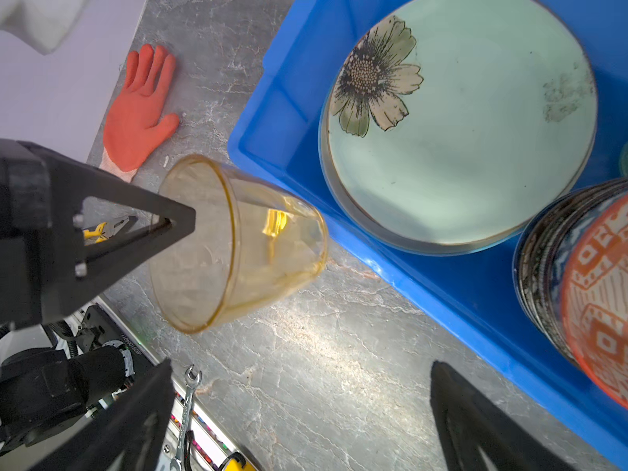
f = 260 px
depth of the spot at x=207, y=38

36.0 cm

Please report the distance between the lens and the plastic bin located at x=421, y=285.

18.1 cm

how far away is the spot at x=492, y=219 from the camera in this shot

21.5 cm

Which is closer to where the photo was taken from, the spot at x=58, y=376 or the spot at x=546, y=378?

the spot at x=546, y=378

Please tell me the depth of the spot at x=302, y=164 as seen from the camera.

30.6 cm

Quick one: depth of the spot at x=204, y=141?

35.8 cm

Can you tell how far the spot at x=176, y=96 is from the camera?

37.6 cm

